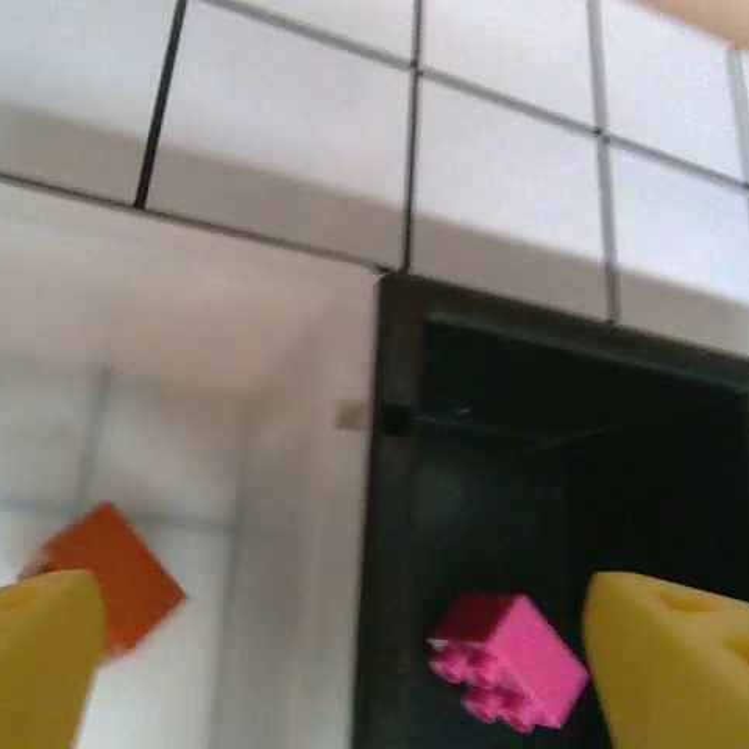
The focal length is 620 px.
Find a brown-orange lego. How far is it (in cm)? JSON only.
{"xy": [110, 575], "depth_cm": 14.0}
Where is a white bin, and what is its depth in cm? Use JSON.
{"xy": [297, 453], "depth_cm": 14.2}
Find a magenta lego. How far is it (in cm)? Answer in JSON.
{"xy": [511, 660], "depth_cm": 17.2}
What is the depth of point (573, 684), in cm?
17.6
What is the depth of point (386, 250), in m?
0.237
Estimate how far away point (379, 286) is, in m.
0.138
